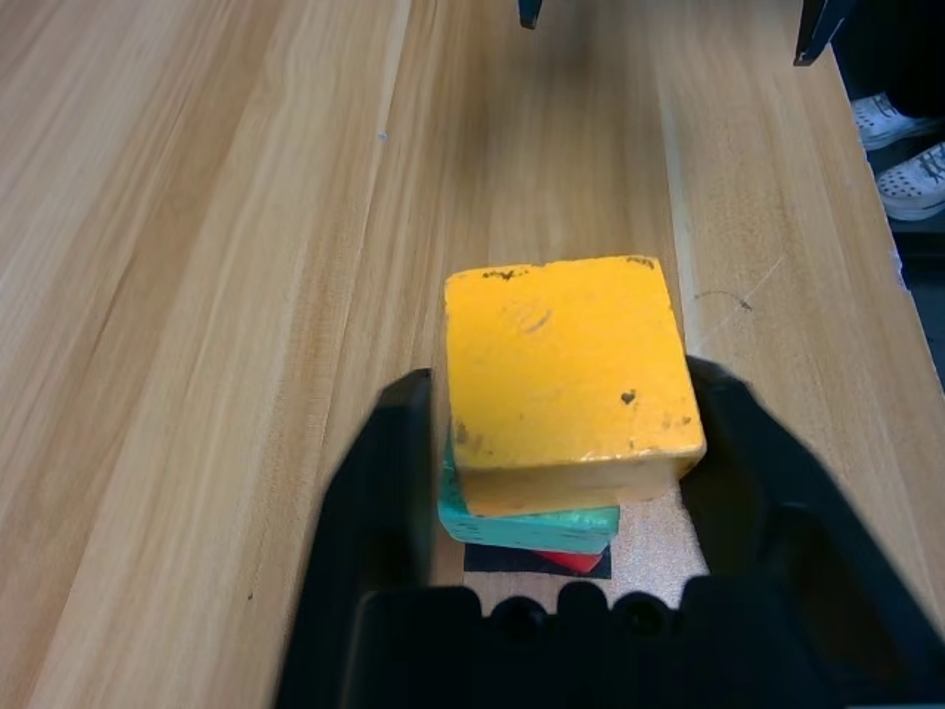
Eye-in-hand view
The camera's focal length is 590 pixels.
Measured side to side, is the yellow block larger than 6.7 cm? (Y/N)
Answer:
N
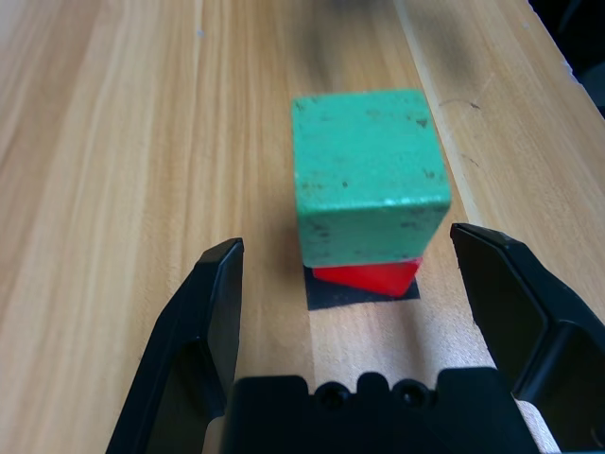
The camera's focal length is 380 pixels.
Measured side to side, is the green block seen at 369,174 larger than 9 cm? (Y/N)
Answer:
N
